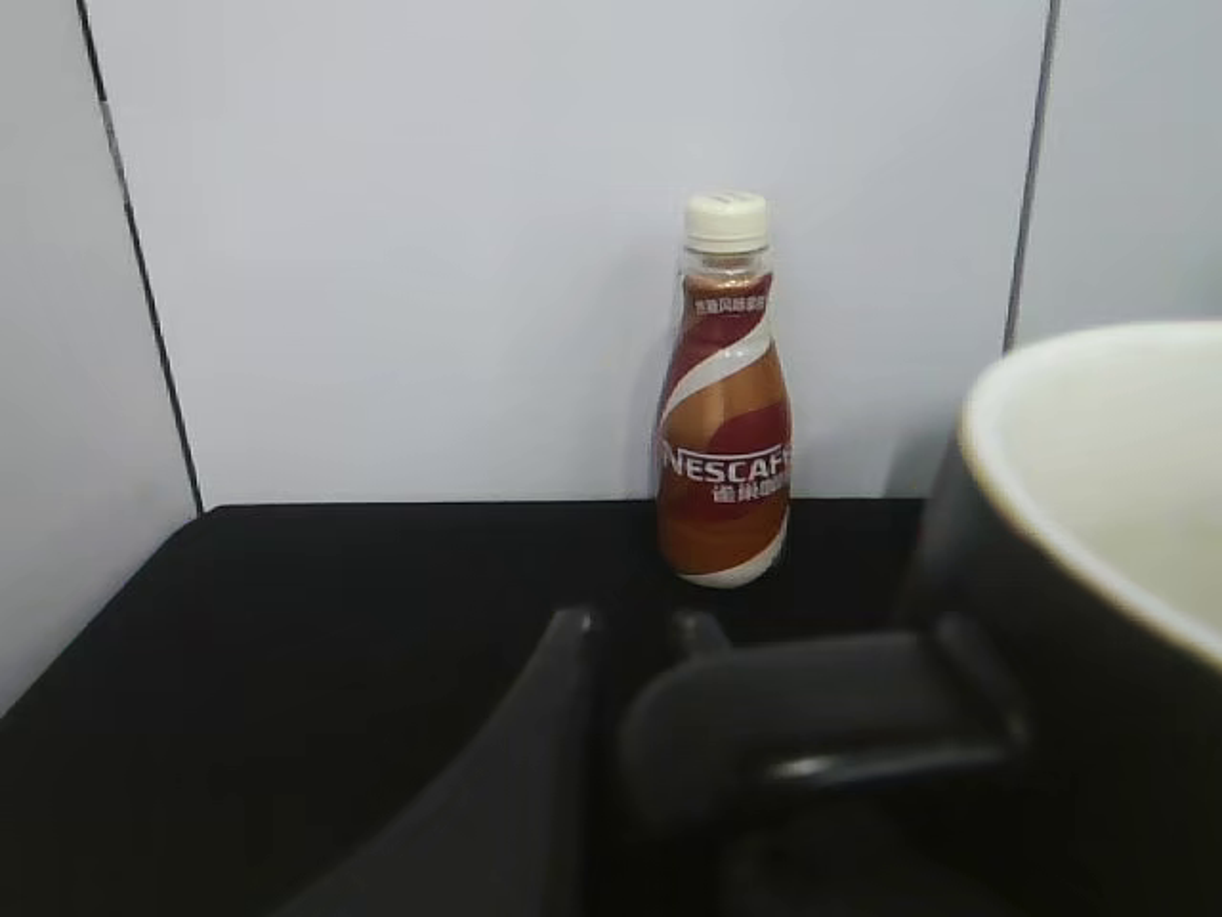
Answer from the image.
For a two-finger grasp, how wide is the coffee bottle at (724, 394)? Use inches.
About 1.9 inches.
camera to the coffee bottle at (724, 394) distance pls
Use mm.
It's about 369 millimeters away.
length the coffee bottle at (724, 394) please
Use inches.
Roughly 6.2 inches.
